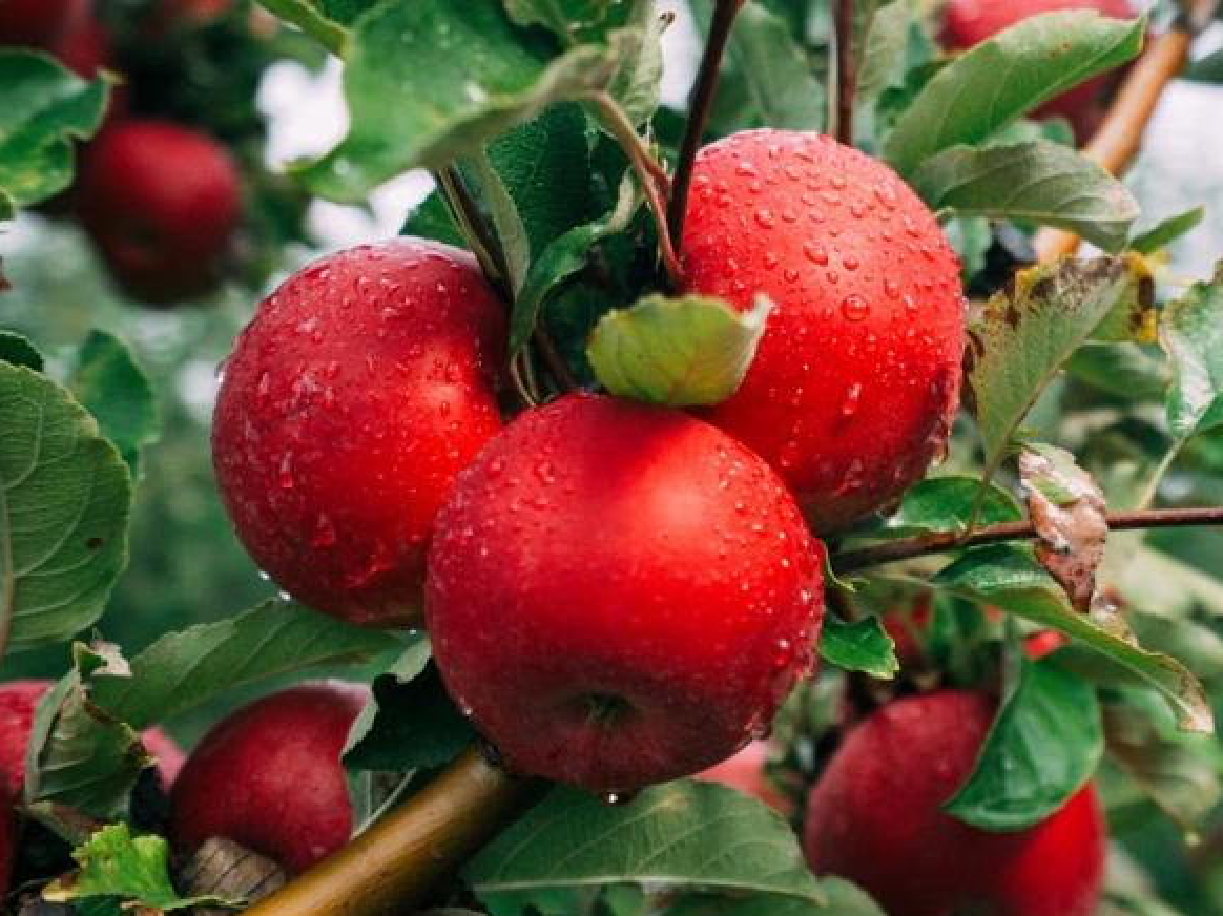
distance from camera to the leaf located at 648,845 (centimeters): 57.8
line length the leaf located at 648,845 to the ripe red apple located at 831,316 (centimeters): 13.3
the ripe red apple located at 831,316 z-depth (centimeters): 51.8
